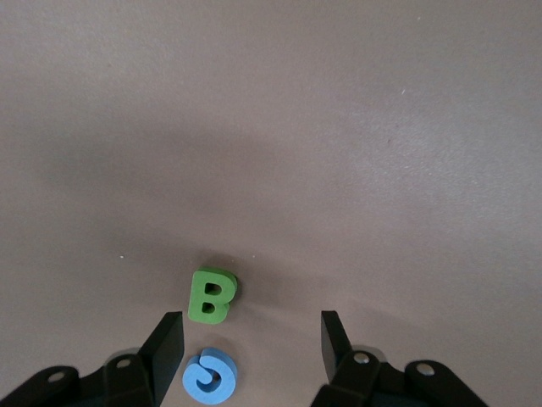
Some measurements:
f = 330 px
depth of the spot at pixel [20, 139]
183 mm.

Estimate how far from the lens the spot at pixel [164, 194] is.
Roughly 186 mm from the viewpoint.

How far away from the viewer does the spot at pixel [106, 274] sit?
194 mm, roughly.

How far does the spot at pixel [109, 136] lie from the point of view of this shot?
I'd estimate 181 mm.

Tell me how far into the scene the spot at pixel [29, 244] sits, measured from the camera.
I'd say 193 mm.

